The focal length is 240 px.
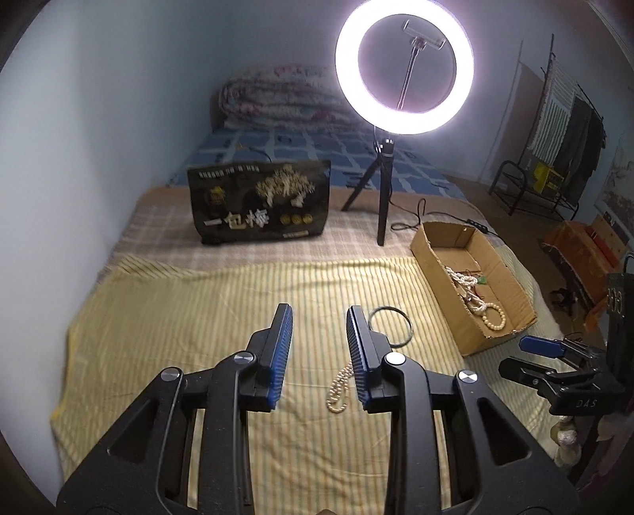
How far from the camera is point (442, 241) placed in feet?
1.555

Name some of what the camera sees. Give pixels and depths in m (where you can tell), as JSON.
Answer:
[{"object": "ring light", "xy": [403, 67]}, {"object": "black bag", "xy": [259, 202], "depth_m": 0.394}]

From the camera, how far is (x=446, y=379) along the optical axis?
0.215 feet

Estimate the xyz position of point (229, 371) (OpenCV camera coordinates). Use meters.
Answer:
(-0.027, 0.038, 0.066)

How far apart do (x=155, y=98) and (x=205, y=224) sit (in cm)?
41.7

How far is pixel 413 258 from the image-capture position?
0.450 metres

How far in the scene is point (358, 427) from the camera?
0.224 meters

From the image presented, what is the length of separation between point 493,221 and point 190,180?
1.763 metres

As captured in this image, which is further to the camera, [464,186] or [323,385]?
[464,186]

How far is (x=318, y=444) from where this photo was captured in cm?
20.6

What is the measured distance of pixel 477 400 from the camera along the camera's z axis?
5.0 cm

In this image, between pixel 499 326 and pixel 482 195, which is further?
pixel 482 195

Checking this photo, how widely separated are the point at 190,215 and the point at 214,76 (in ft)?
2.791

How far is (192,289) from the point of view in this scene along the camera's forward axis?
330 mm

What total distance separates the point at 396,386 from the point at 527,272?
64.5 centimetres

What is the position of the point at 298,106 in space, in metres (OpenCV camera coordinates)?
(-0.088, -0.652, 0.975)

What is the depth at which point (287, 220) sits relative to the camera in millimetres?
422

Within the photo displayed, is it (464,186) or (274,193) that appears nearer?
(274,193)
